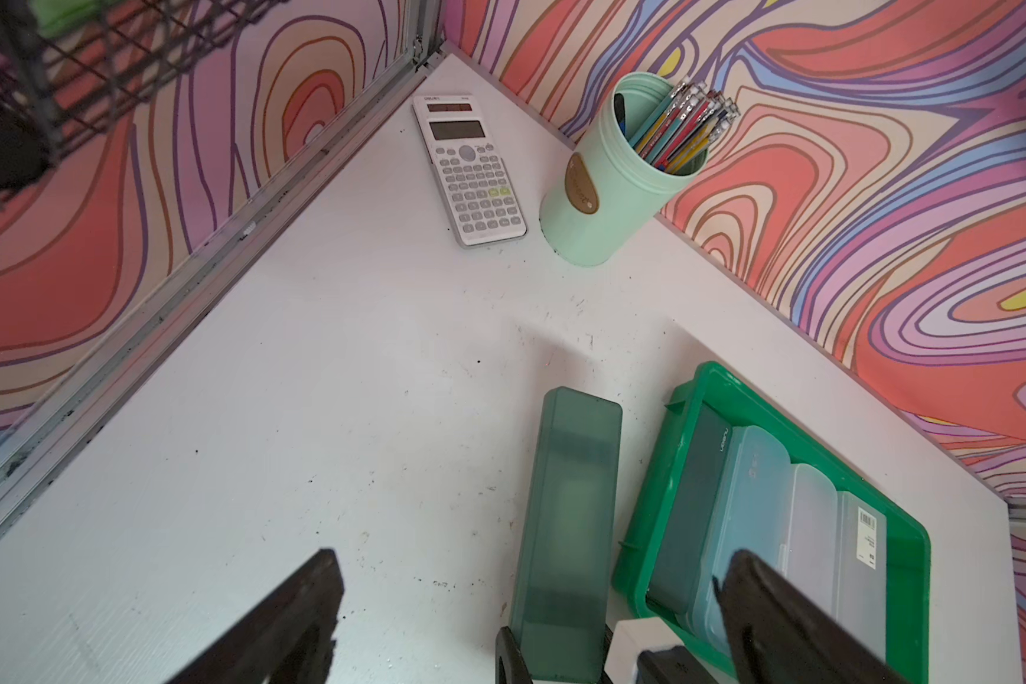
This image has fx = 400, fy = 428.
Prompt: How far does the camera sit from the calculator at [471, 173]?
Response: 0.431 metres

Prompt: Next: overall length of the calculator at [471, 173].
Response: 0.172 metres

